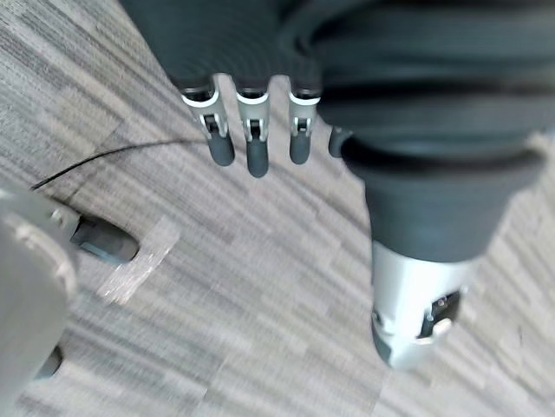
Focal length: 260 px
<question>What's the depth of the spot at pixel (284, 331) in this frame? A rough figure will do.</question>
<answer>68 cm</answer>
<question>Of the spot at pixel (444, 389) and the spot at pixel (400, 212), which lies nearer to the camera?</question>
<answer>The spot at pixel (400, 212)</answer>
<question>Find the depth of the spot at pixel (271, 203). A rough figure will do.</question>
<answer>68 cm</answer>
<question>Give me the depth of the spot at pixel (127, 337). A rough figure will do.</question>
<answer>54 cm</answer>
<question>does the spot at pixel (140, 148) sit further than 30 cm away from the lens</question>
<answer>Yes</answer>
